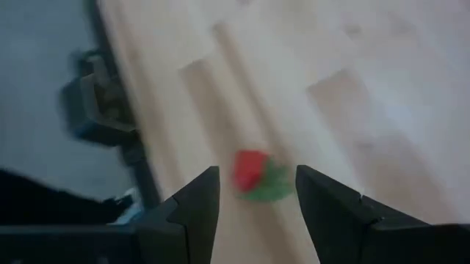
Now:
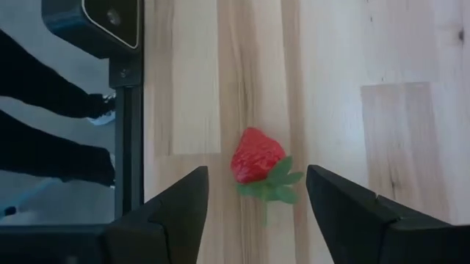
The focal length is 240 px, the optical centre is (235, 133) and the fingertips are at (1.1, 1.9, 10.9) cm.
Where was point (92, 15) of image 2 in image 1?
[98, 118]
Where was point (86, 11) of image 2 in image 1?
[94, 116]
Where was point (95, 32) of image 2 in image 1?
[104, 128]
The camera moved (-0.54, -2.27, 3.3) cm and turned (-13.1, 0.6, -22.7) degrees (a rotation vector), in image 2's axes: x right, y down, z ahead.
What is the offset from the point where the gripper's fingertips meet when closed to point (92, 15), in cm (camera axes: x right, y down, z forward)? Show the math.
Same point in image 1: (98, 118)
Lens distortion: small
Corrected for the turn = (98, 118) rotated by (13.1, -0.6, 22.7) degrees = (114, 5)
Disparity in x = 114 - 92 = 22 px
Pixels from centre = 114 - 235 = -121 px
Depth = (focal length * move right - pixels from centre * move ahead) / disparity = (240 * (-0.54) - (-121) * 3.3) / 22 = (-129.6 - (-399.3)) / 22 = 269.7 / 22 = 12.3 cm
Right of the camera: about -7.5 cm
Down from the camera: about -6.2 cm
Offset = (right, down, depth) - fingertips = (-7.5, -6.2, 12.3) - (1.1, 1.9, 10.9) = (-8.6, -8.1, 1.4) cm
Between the fingers? no
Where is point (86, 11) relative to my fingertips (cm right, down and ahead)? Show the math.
Same point in image 1: (94, 116)
Lens distortion: small
Corrected for the turn = (94, 116) rotated by (13.1, -0.6, 22.7) degrees = (111, 1)
Disparity in x = 111 - 86 = 25 px
Pixels from centre = 111 - 235 = -124 px
Depth = (focal length * move right - pixels from centre * move ahead) / disparity = (240 * (-0.54) - (-124) * 3.3) / 25 = (-129.6 - (-409.2)) / 25 = 279.6 / 25 = 11.2 cm
Right of the camera: about -7.1 cm
Down from the camera: about -5.8 cm
Offset = (right, down, depth) - fingertips = (-7.1, -5.8, 11.2) - (1.1, 1.9, 10.9) = (-8.2, -7.7, 0.3) cm
Between the fingers? no
